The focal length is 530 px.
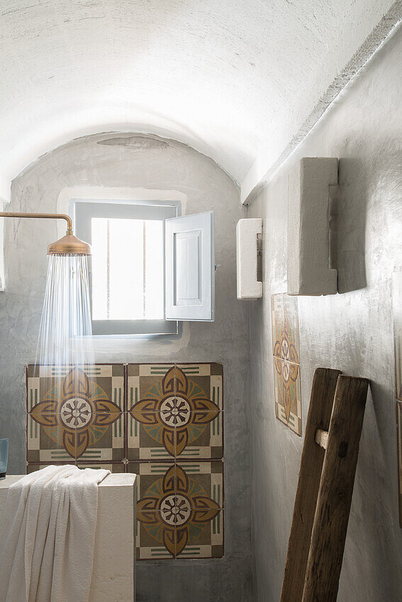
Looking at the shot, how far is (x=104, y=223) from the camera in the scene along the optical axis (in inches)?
127

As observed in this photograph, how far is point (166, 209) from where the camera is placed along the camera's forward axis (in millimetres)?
3272

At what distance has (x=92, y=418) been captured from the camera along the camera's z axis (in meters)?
3.10

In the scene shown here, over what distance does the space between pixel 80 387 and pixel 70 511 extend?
111 cm

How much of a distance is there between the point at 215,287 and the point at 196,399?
0.69m

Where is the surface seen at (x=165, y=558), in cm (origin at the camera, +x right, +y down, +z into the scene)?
(-21, 153, 310)

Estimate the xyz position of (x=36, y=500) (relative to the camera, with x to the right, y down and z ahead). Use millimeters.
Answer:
(-652, 792, 2067)

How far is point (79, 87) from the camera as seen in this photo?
2472mm

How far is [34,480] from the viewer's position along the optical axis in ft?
7.01

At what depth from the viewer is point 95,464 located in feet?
10.1

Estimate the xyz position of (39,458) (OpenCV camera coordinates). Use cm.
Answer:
(-95, 93, 307)

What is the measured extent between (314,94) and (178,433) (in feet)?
6.95

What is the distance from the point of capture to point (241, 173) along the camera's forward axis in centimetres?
307

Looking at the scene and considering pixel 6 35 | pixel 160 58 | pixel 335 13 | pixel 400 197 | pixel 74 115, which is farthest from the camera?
pixel 74 115

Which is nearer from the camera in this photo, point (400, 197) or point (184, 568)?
point (400, 197)

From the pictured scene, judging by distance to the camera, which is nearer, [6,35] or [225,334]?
[6,35]

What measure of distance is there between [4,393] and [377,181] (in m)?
2.51

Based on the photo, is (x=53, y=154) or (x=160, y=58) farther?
(x=53, y=154)

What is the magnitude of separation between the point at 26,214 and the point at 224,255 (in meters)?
1.22

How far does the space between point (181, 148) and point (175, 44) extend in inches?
49.4

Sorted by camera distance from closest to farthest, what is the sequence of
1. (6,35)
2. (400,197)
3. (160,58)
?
(400,197) < (6,35) < (160,58)

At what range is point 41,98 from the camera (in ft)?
8.02

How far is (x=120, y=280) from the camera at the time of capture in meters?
3.27
